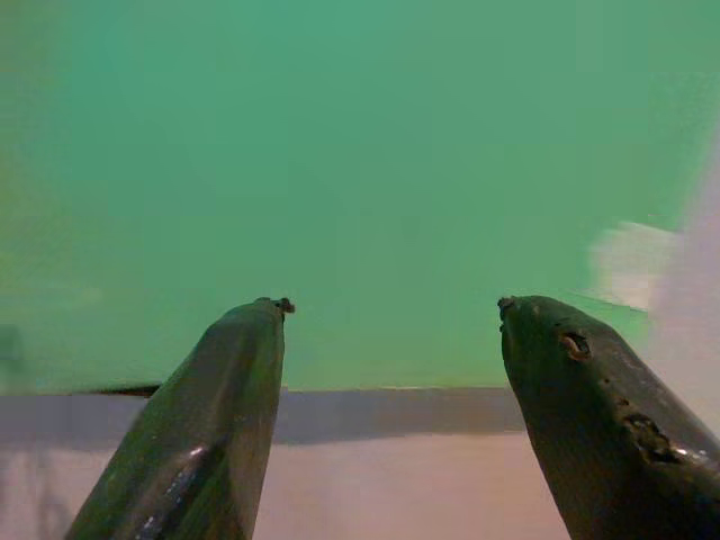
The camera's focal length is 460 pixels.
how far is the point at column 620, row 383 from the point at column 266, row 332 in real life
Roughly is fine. Around 56 mm, point to point.
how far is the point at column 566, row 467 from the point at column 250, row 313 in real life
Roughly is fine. Around 60 mm, point to point.
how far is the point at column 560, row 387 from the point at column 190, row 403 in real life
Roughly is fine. Around 58 mm, point to point.
